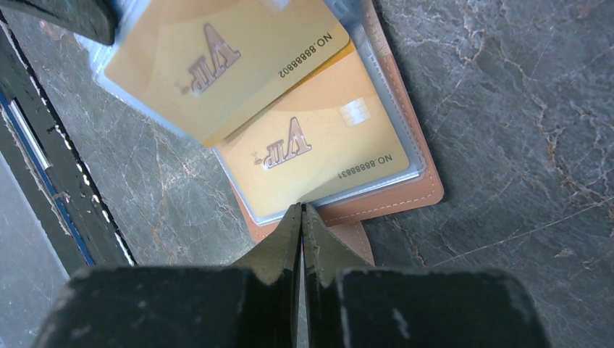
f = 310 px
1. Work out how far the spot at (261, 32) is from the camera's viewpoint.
111 mm
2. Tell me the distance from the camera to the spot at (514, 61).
102 mm
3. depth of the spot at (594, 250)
104 mm
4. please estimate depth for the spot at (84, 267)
287 mm
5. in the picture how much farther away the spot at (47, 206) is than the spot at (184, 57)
178 mm
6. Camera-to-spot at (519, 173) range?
109 mm
